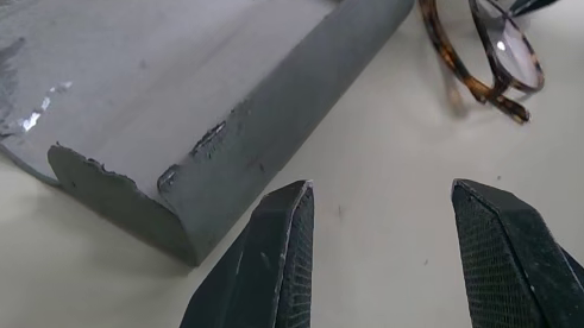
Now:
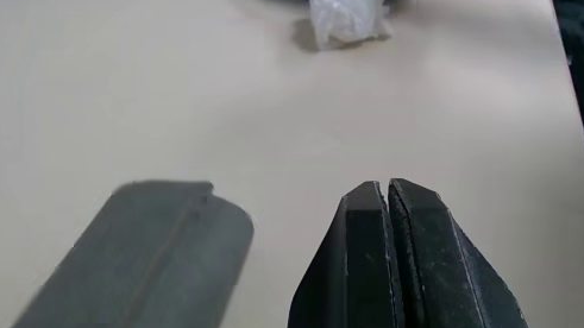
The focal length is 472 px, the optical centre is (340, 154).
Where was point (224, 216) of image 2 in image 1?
out of view
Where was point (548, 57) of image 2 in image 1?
out of view
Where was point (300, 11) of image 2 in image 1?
out of view
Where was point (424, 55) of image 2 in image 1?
out of view
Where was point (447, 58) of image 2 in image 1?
out of view
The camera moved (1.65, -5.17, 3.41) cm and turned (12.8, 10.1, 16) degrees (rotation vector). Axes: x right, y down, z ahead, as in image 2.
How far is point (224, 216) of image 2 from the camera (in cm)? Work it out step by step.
In image 1: out of view, so can't triangulate
Depth ≈ 17.9 cm
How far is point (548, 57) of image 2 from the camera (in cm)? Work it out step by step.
In image 1: out of view, so can't triangulate
Depth ≈ 35.2 cm
